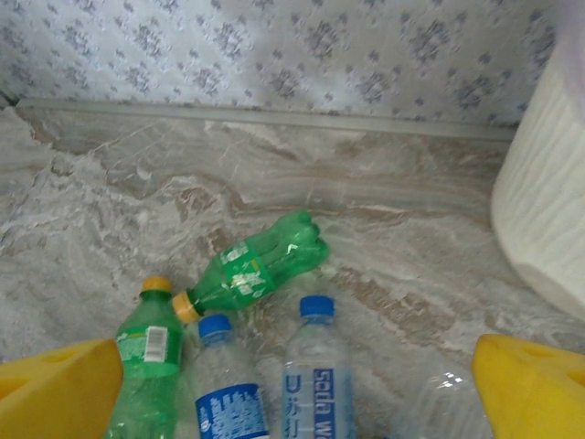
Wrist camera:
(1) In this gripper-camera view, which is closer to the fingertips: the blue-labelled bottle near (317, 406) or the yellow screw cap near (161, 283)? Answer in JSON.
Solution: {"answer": "blue-labelled bottle"}
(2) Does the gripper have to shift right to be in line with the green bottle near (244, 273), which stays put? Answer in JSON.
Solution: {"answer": false}
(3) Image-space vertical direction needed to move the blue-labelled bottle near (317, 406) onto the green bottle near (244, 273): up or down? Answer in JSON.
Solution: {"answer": "up"}
